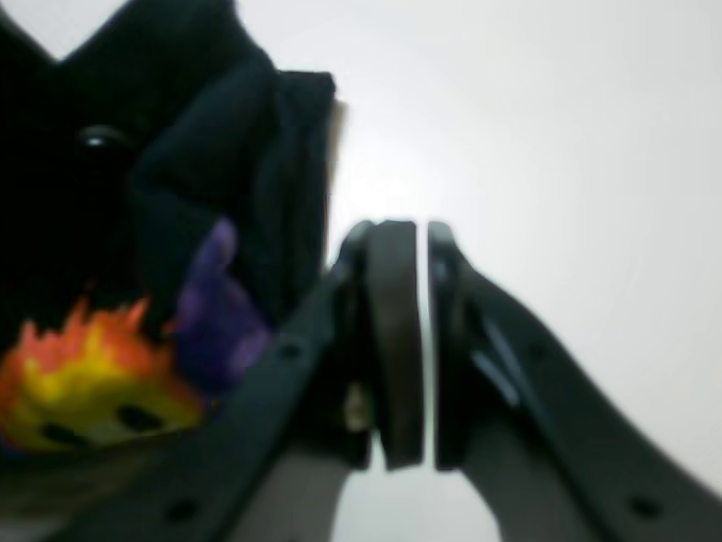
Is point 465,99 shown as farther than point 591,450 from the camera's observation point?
Yes

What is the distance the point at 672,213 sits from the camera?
0.793 feet

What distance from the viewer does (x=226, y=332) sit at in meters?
0.244

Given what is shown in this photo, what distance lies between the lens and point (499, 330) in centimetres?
8.5

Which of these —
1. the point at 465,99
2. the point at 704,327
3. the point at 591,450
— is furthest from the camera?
the point at 465,99

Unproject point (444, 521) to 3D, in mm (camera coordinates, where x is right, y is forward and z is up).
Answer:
(31, 208, -91)

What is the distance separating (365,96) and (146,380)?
7.16 inches

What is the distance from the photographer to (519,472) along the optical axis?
0.075 meters

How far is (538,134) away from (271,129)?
130 millimetres

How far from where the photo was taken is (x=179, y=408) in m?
0.243

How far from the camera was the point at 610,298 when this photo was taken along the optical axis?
23.1cm

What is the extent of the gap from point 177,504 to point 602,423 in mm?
47

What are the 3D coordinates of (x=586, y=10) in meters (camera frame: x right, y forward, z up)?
(0.120, 0.310, 0.138)

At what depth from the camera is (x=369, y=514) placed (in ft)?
0.710

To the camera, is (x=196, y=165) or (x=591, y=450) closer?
(x=591, y=450)

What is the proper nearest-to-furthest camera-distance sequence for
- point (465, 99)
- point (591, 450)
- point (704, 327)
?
1. point (591, 450)
2. point (704, 327)
3. point (465, 99)

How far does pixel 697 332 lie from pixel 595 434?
184 mm

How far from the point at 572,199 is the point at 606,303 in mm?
53

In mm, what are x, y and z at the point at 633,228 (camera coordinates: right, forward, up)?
(117, 243, 18)

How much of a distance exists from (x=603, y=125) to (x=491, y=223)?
0.074m

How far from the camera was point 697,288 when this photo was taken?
22.3cm

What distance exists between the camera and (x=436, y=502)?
0.695 feet

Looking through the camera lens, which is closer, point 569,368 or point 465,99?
point 569,368
